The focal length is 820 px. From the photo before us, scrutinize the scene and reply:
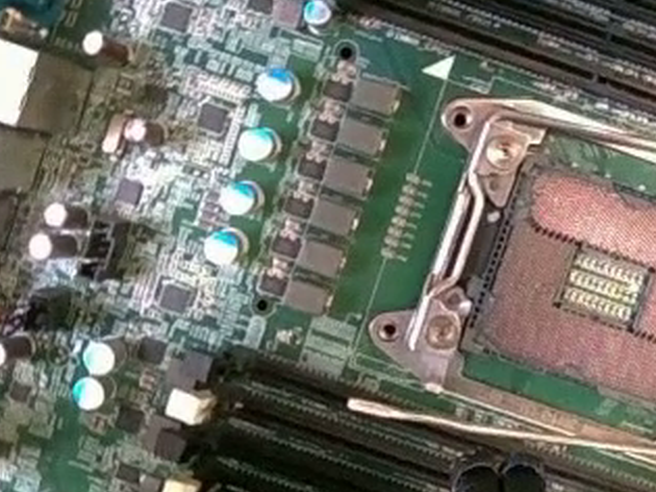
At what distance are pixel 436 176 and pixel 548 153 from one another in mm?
29

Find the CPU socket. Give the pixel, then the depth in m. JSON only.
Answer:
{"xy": [609, 276], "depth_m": 0.198}

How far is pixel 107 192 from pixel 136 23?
0.043 metres

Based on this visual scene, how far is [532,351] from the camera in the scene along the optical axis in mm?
200

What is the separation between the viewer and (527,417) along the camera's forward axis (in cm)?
20.2

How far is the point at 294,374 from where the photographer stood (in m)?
0.205

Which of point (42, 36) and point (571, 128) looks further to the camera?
point (42, 36)

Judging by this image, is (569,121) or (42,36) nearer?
(569,121)

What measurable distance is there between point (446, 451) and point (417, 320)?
0.035m

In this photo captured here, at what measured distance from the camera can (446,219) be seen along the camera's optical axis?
8.02 inches

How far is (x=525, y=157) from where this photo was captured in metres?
0.198

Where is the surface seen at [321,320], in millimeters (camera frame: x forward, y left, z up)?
(210, 1, -19)

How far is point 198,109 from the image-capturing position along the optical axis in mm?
212

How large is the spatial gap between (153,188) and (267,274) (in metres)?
0.036

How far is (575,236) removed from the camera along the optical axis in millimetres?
198

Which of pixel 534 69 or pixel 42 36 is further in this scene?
pixel 42 36

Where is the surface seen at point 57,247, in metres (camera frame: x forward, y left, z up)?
(0.210, 0.065, 0.000)

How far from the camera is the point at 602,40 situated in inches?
7.55
